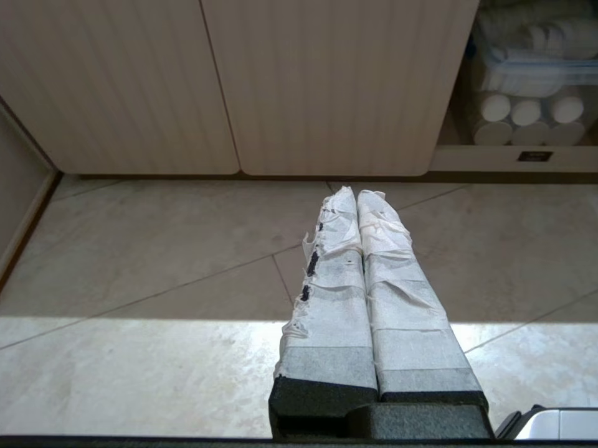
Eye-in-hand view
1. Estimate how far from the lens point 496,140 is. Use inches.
34.6 inches
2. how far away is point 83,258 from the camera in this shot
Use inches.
35.3 inches
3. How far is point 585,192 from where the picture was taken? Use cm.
92.3 centimeters
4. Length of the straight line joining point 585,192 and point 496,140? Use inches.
10.6 inches
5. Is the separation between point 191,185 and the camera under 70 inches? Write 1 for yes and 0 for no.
1
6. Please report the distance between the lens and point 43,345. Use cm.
78.2 centimeters
